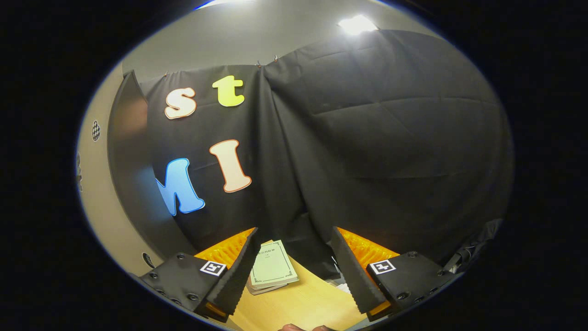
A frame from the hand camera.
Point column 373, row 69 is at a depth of 0.45 meters.
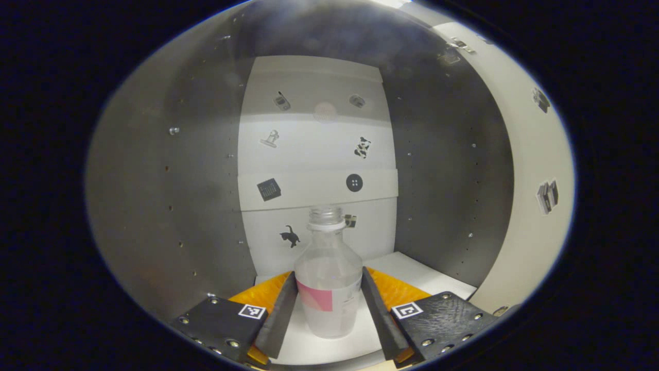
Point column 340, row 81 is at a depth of 0.35 meters.
